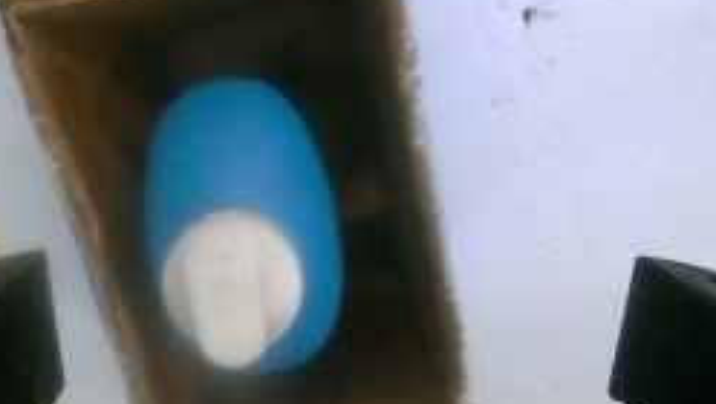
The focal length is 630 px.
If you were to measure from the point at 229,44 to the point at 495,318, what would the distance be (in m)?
0.202

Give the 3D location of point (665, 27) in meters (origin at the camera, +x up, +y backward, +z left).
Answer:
(0.083, -0.331, -0.145)

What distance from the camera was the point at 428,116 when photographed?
331 millimetres

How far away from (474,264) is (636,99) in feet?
0.368

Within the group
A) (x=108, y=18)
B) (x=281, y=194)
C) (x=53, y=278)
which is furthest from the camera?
(x=53, y=278)

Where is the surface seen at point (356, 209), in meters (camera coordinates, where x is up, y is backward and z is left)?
(-0.004, -0.330, 0.002)

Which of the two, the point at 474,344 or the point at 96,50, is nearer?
the point at 96,50

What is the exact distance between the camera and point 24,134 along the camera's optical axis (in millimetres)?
320

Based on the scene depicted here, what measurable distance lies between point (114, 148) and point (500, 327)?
0.774 ft

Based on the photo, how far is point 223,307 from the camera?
129 mm

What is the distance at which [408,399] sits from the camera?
21.0 cm

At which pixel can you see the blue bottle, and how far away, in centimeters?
[241,220], 13.8 centimeters

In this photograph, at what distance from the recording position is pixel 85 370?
34.2 cm

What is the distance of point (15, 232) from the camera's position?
32.8cm

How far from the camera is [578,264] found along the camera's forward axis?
348 mm

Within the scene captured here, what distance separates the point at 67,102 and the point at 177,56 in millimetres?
151

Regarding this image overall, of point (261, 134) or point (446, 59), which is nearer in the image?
point (261, 134)

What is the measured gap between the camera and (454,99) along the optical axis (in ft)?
1.083
